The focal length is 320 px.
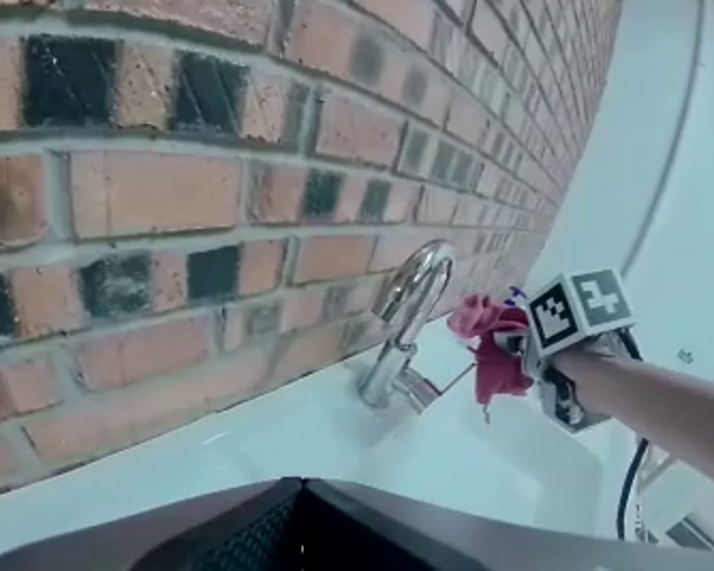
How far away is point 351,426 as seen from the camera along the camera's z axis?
0.394 meters

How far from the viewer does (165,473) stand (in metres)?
0.227

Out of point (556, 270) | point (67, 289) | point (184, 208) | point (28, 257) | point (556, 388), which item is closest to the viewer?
point (28, 257)

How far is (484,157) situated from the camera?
0.495 metres

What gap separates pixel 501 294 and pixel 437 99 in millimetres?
970

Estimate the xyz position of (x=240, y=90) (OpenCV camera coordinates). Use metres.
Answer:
(-0.067, -0.122, 0.178)

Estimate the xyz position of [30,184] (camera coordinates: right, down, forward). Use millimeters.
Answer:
(-155, -57, 109)

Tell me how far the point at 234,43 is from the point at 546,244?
62.74 inches

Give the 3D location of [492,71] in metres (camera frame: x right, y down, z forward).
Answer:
(0.189, -0.289, 0.400)

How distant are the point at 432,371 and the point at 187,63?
576mm

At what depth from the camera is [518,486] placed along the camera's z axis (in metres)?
0.482

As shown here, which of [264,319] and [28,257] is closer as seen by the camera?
[28,257]

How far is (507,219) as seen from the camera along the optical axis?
0.762m

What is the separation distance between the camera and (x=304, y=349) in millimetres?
367

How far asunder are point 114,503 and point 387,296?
0.297 metres

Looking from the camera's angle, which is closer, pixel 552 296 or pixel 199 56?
pixel 199 56

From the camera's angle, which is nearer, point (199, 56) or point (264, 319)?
point (199, 56)

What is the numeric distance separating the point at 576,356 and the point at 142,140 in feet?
1.281

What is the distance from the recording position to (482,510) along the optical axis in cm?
40.1

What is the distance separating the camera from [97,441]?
19.3 cm

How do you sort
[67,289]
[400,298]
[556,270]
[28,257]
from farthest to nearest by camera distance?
1. [556,270]
2. [400,298]
3. [67,289]
4. [28,257]

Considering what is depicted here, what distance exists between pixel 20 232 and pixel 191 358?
0.162 meters

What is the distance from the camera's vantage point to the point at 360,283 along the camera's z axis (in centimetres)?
39.1
